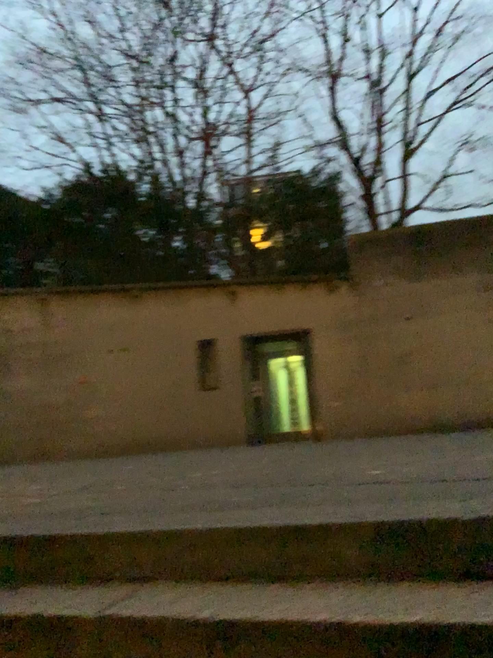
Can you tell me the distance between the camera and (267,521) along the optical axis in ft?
5.77

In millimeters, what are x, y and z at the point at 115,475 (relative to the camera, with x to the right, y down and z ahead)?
(-1071, 1266, 4531)

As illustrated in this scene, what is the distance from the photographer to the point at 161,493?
3490mm

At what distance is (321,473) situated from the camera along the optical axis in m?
4.00

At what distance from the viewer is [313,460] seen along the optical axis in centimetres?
434

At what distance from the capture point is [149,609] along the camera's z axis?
1.51 meters

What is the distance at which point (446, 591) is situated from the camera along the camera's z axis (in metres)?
1.35

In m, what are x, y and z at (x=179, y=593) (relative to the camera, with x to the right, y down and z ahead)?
(-0.18, 0.77, 1.55)

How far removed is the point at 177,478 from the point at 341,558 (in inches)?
105

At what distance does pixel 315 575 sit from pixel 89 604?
26.0 inches

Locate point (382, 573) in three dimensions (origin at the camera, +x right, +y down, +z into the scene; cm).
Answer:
(39, 71, 155)

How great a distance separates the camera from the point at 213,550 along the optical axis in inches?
68.9

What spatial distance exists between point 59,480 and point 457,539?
3.60 m

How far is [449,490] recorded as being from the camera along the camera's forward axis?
5.76ft

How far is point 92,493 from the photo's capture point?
3.93m
